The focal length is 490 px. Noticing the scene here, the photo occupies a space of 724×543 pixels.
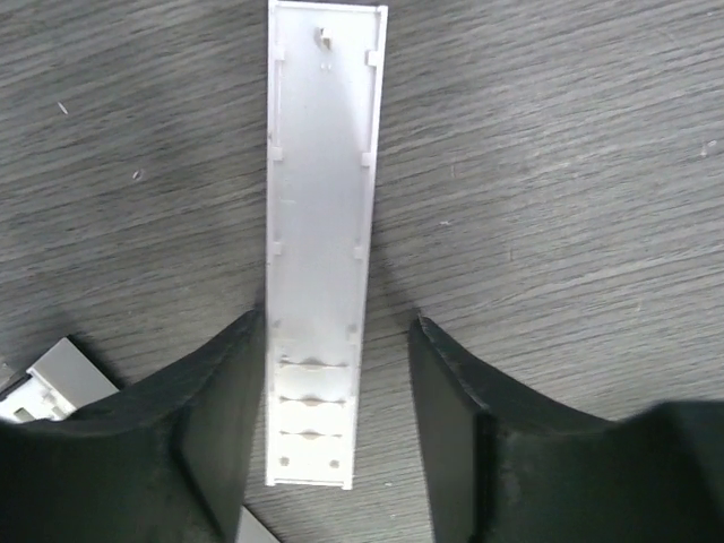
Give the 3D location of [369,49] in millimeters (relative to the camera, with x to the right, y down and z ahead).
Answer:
(2, -57, 124)

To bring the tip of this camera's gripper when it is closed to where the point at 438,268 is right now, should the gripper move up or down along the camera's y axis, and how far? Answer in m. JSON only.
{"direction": "up", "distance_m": 0.018}

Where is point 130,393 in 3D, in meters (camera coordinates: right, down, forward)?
(-0.041, 0.022, 0.085)

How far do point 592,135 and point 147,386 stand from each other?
12.5 cm

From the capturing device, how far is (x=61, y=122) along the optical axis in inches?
5.10

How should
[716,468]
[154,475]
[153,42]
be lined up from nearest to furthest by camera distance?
[716,468] → [154,475] → [153,42]

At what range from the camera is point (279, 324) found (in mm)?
150

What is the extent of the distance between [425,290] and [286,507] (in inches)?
3.84

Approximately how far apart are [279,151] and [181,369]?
0.213 feet

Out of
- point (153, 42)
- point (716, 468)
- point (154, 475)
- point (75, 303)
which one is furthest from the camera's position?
point (75, 303)

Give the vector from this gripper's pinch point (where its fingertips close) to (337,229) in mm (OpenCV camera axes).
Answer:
(1, -30, -9)

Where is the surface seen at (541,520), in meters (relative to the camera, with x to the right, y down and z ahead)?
(0.021, 0.029, 0.058)

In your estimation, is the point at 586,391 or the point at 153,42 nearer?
the point at 153,42

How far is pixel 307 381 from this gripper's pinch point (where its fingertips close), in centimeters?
2.2

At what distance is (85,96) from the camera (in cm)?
12.7

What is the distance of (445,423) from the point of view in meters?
0.096

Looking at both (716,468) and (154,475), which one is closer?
(716,468)

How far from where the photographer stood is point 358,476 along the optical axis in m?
0.172

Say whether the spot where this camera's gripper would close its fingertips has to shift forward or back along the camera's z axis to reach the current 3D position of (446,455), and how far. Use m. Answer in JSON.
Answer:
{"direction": "back", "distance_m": 0.055}

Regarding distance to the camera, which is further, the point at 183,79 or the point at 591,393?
the point at 591,393

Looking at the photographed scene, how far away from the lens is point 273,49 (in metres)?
0.124

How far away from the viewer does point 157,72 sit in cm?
12.6

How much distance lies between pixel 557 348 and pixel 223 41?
0.433 feet

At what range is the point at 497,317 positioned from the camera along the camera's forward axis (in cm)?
15.2

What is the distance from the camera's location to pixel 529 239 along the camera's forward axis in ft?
0.470

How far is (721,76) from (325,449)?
0.516 feet

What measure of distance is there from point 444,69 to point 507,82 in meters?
0.017
